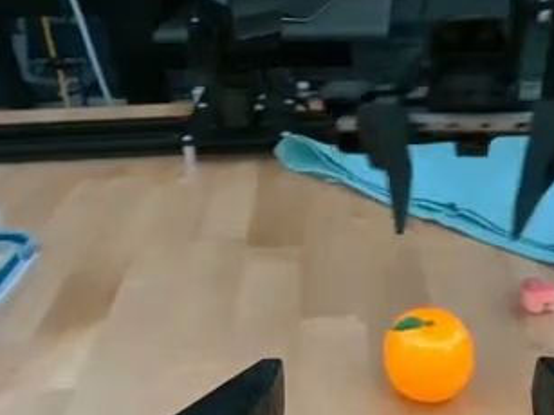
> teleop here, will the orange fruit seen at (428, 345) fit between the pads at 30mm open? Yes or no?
no
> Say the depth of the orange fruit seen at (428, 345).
32.7cm
